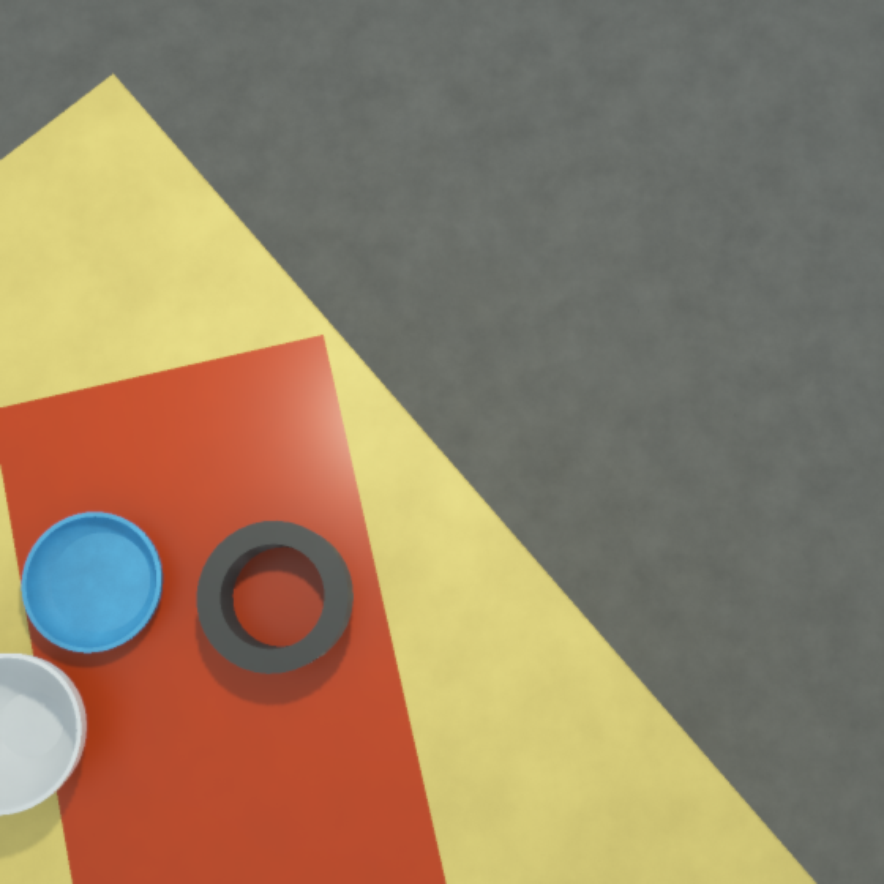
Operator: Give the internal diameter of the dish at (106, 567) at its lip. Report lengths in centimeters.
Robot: About 10 centimetres.
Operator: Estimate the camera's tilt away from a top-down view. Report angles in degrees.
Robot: About 9°.
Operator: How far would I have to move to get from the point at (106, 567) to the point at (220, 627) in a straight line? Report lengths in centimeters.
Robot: About 12 centimetres.
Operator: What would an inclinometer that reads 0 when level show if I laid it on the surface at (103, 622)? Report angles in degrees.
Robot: About 1°.
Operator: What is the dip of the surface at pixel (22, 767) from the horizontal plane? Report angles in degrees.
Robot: About 42°.
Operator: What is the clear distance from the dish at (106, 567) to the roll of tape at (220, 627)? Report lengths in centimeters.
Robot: About 3 centimetres.
